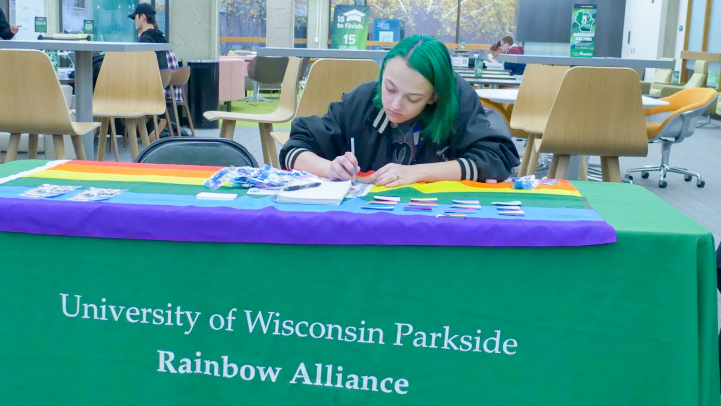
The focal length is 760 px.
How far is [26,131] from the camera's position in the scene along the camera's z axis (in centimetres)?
377

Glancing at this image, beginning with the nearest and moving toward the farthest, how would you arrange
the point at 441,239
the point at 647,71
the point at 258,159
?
the point at 441,239 → the point at 258,159 → the point at 647,71

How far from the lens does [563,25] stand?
1116 centimetres

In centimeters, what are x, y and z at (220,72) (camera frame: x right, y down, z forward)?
(-190, -176, 1023)

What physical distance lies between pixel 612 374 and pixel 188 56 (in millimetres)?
7783

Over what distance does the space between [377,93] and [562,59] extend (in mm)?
2105

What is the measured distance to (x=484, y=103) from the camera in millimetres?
5480

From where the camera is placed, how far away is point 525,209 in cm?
149

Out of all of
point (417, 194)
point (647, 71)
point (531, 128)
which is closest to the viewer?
point (417, 194)

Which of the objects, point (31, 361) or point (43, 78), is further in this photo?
point (43, 78)

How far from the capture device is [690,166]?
6824 mm

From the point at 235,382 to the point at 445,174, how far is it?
710 millimetres

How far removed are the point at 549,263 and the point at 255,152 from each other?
5.61 meters

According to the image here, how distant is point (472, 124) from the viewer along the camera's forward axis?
1.95 m

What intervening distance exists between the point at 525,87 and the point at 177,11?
4.77 m

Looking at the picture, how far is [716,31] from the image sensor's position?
1116 cm

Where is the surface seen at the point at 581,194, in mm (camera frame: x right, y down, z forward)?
(490, -20, 1677)

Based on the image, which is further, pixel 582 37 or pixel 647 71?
pixel 647 71

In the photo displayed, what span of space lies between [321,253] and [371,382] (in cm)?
26

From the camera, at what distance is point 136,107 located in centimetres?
510

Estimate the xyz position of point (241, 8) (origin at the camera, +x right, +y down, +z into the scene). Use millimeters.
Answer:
(-2539, -4130, 16125)

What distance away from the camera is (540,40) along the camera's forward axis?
11.3m

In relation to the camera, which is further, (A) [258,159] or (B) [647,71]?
(B) [647,71]
